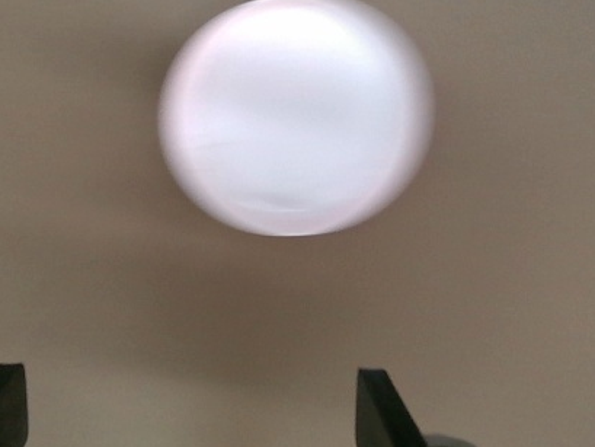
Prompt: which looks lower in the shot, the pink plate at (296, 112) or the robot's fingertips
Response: The robot's fingertips are lower in the shot.

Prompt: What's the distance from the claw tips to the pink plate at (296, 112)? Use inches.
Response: The pink plate at (296, 112) lies roughly 11.7 in from the fingertips.

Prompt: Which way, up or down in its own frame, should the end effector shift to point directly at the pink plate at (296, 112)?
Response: In the gripper's frame, the vertical direction toward the pink plate at (296, 112) is up.

